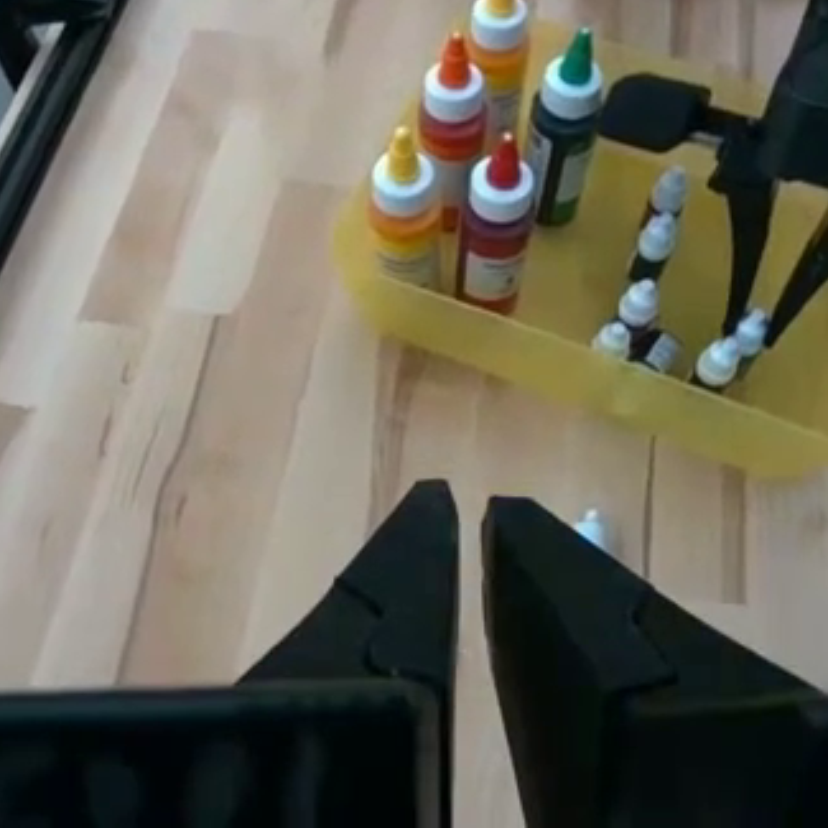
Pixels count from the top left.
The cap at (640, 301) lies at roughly 0.395 metres from the camera.
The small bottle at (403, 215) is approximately 0.029 metres in width.
